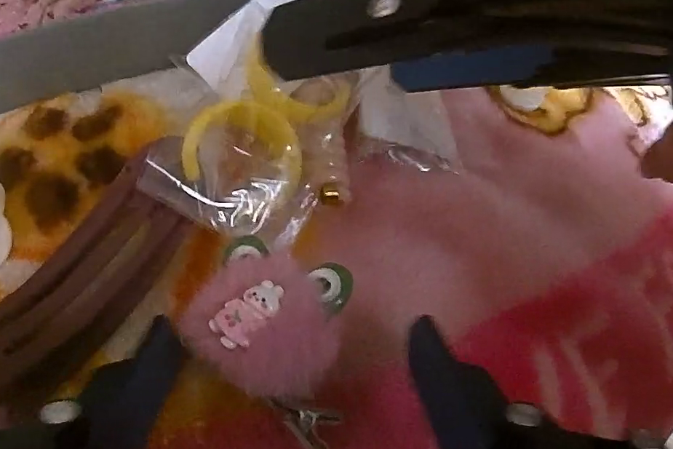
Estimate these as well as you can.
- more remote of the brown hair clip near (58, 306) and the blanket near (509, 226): blanket
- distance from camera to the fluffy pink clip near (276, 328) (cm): 9.9
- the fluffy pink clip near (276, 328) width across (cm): 3.8
